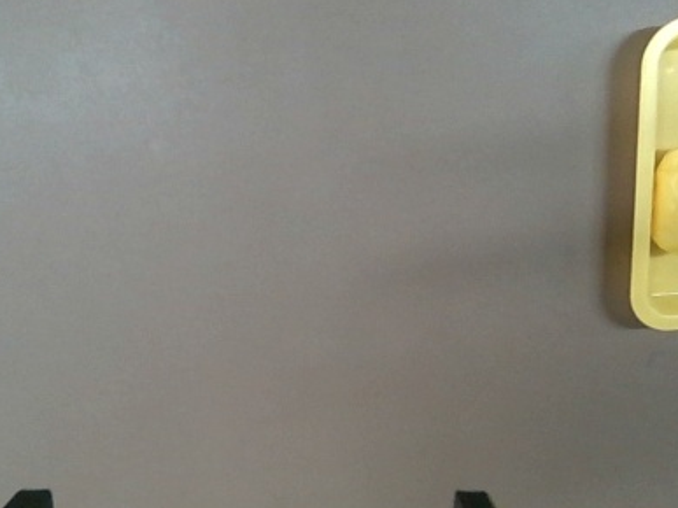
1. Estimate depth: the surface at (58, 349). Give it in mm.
Roughly 613 mm from the viewpoint.
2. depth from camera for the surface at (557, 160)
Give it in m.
0.597 m, roughly.
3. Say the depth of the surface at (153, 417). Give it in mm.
I'd estimate 629 mm.
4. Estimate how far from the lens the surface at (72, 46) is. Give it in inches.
Its depth is about 22.1 in.
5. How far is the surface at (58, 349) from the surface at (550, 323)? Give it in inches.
I get 17.8 in.
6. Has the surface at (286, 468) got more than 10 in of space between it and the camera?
Yes.
